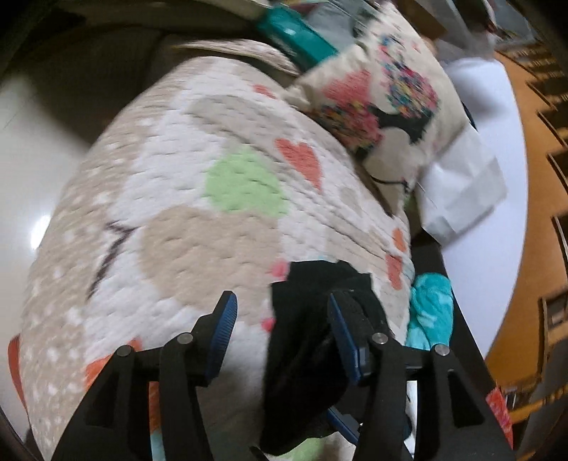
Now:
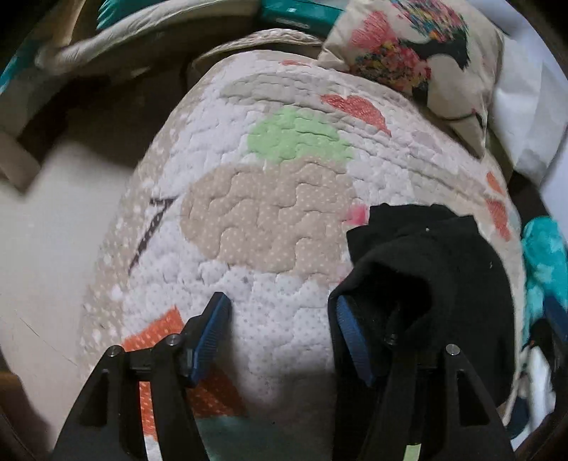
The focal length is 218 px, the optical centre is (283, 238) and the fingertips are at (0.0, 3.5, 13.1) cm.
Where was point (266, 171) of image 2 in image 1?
[216, 220]
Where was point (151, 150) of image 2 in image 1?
[107, 151]
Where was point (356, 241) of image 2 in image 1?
[280, 290]
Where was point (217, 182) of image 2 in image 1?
[174, 223]
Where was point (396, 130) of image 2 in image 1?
[328, 184]
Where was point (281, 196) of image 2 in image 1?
[226, 247]
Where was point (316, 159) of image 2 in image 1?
[257, 213]
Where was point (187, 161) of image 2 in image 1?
[147, 187]
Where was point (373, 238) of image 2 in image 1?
[294, 288]
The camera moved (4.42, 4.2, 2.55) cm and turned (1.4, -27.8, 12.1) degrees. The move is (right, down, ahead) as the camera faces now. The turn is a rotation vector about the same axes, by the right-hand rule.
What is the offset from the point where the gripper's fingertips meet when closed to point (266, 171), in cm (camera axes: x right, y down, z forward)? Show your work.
Match in image 1: (216, 220)
Lens distortion: small
With the camera's turn undone = (216, 220) rotated by (-1.4, 27.8, -12.1) degrees = (322, 229)
Disparity in y = 229 - 171 = 58 px
Pixels from centre = 229 - 238 = -9 px
Depth = (focal length · move down - pixels from centre · move ahead) / disparity = (218 · 4.2 - (-9) · 2.55) / 58 = (915.6 - (-22.95)) / 58 = 938.55 / 58 = 16.2 cm
Right of the camera = (x - centre x) · depth / focal length = (266 - 283) · 16.2 / 218 = -1.3 cm
Down from the camera = (y - centre y) · depth / focal length = (171 - 238) · 16.2 / 218 = -5.0 cm
From the fingertips = (right, down, depth) - fingertips = (-1.3, -5.0, 16.2) - (0.0, 3.5, 13.1) = (-1.3, -8.5, 3.1) cm
Between the fingers? no
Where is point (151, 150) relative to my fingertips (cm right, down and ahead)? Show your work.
Match in image 1: (107, 151)
Lens distortion: too large to triangulate
Depth ≈ 18.2 cm
Right of the camera ≈ -13.6 cm
Down from the camera ≈ -9.1 cm
From the fingertips = (right, down, depth) - fingertips = (-13.6, -9.1, 18.2) - (0.0, 3.5, 13.1) = (-13.6, -12.6, 5.1) cm
Between the fingers? no
